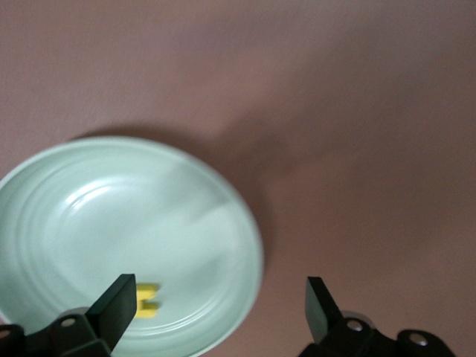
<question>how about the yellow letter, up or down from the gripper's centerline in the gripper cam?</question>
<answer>Down</answer>
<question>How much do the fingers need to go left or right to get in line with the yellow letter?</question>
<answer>Left by 6.7cm</answer>
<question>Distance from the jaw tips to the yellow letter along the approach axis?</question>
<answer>~6.8cm</answer>
